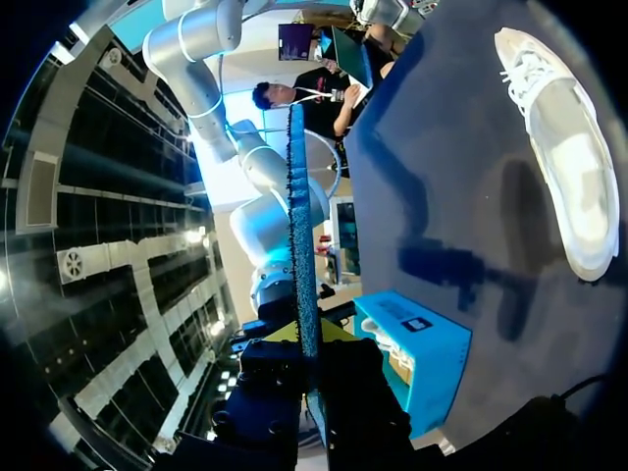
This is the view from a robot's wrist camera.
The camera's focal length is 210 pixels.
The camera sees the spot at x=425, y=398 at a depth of 0.266 meters.
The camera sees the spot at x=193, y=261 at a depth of 5.355 meters.
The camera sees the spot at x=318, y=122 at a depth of 1.263 meters.
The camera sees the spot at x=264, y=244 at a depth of 0.351 meters.
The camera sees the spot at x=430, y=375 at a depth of 0.265 meters.
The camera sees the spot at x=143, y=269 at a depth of 3.426 meters.
